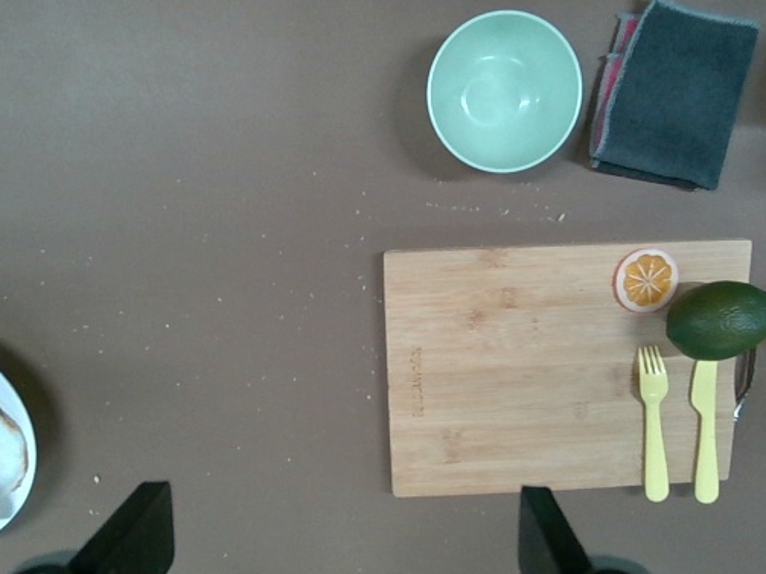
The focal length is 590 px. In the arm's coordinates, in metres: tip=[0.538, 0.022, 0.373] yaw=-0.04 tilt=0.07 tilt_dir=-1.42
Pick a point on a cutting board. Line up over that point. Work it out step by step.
Cutting board: pixel (513, 343)
Where the gripper would land: (368, 276)
Error right in the image ≈ 0.130 m
Error up in the image ≈ -0.062 m
Image right, in the arm's axes = (cos(yaw), sin(yaw)) = (cos(-0.04), sin(-0.04)) = (0.999, -0.040)
Image up, in the arm's axes = (-sin(yaw), cos(yaw)) = (0.040, 0.999)
Move = error right × image right + error up × image up = 0.130 × (0.999, -0.040) + (-0.062) × (0.040, 0.999) = (0.127, -0.067) m
Goal = tip + move = (0.538, 0.022) + (0.127, -0.067) = (0.665, -0.045) m
Distance to move = √(0.127² + (-0.067)²) = 0.144 m
Lined up to begin with (within 0.02 m)? 0.144 ≥ 0.02, so no
